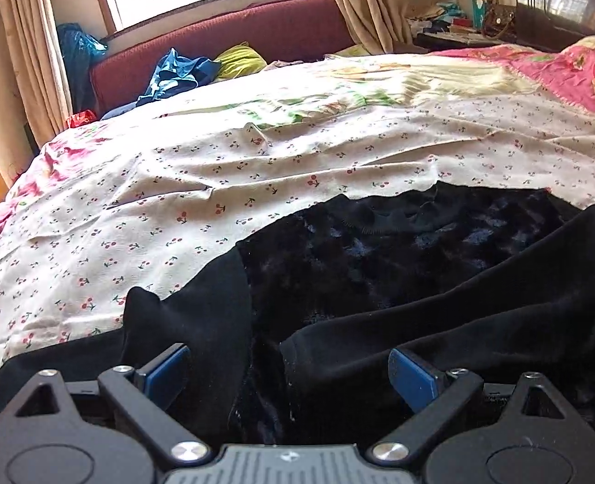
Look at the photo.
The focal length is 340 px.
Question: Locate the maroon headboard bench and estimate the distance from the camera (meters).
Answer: (240,32), 1.739 meters

